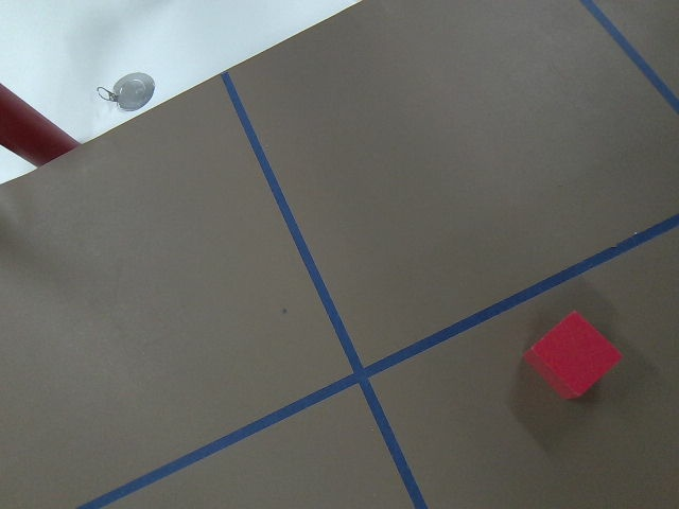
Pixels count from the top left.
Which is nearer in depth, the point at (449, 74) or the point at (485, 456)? point at (485, 456)
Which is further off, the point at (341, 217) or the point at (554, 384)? point at (341, 217)
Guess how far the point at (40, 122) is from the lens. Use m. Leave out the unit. 0.607
